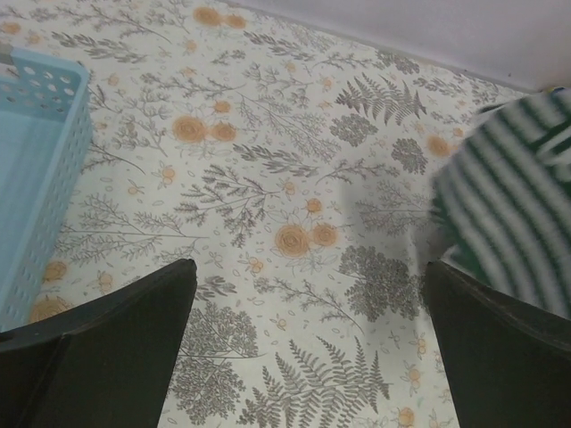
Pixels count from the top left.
Tapping the blue basket near (13, 122) on its right edge sends it which way, toward the centre or away from the centre of the image?
(1) away from the centre
(2) toward the centre
1
Is the blue basket near (13, 122) less or more of a hazard to an arm working on the left side of the view than to one on the right?
(1) less
(2) more
2
